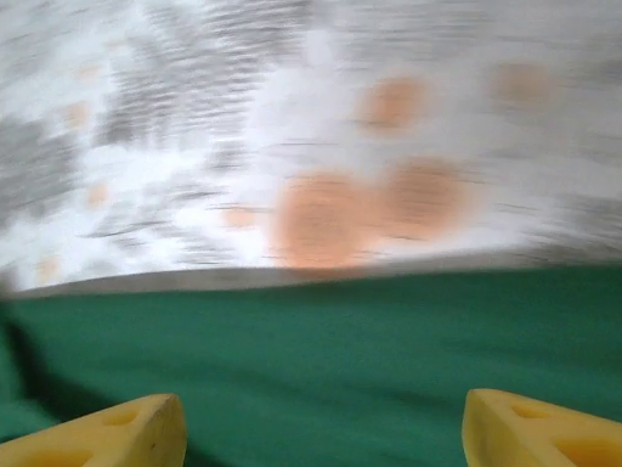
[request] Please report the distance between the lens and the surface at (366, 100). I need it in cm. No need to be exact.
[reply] 19
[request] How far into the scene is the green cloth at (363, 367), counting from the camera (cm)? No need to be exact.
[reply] 17
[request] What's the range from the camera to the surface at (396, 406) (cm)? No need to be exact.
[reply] 17
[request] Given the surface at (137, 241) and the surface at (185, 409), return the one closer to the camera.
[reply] surface at (185, 409)
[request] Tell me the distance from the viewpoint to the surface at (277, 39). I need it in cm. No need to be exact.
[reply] 21
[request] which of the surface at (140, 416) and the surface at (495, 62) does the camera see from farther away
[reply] surface at (495, 62)
